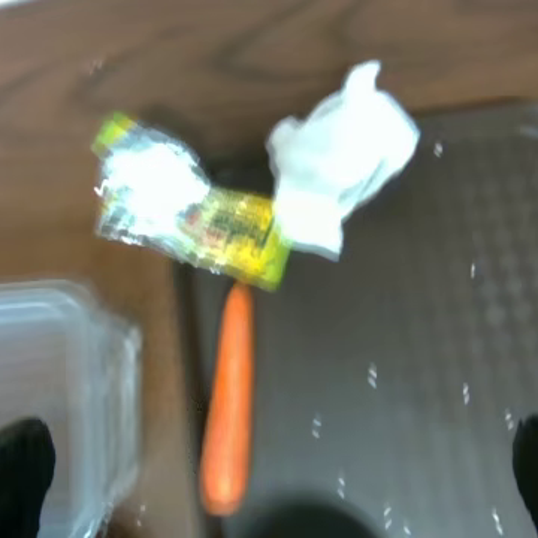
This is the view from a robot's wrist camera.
If a caption for this image read 'the carrot is on the right, the white tissue is on the left', would the caption contain an error? -> Yes
If I exchange the positions of the white tissue and the carrot, which way does the white tissue travel in this photo, left or right? -> Left
